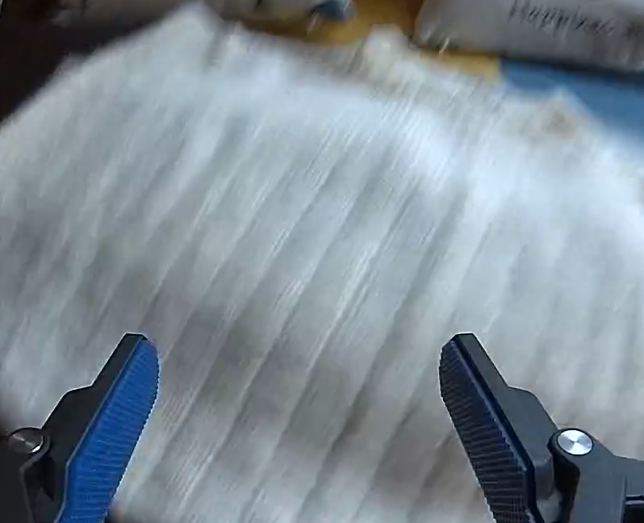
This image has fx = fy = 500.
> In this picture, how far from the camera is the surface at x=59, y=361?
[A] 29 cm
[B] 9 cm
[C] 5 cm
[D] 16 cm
[D]
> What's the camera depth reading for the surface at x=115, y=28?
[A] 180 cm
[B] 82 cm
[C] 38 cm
[C]
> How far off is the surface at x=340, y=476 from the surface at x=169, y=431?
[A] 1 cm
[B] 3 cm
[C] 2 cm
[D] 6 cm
[D]
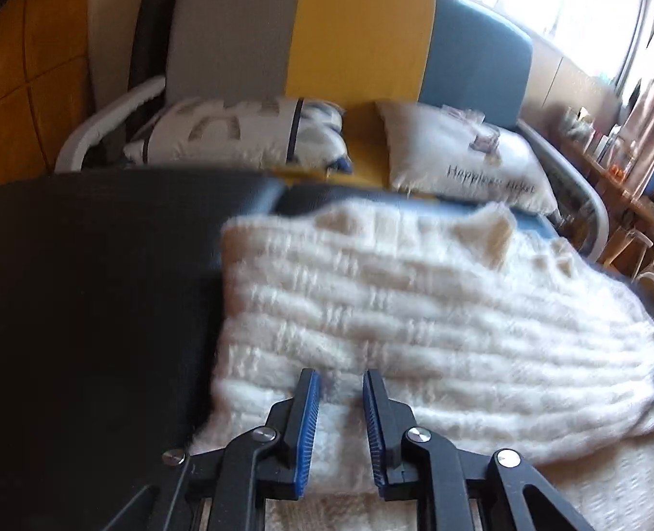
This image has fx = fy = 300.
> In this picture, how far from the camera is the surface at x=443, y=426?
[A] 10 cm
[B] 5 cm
[A]
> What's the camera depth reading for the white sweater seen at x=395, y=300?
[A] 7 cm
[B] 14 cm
[B]
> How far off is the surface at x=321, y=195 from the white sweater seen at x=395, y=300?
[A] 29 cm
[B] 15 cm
[B]
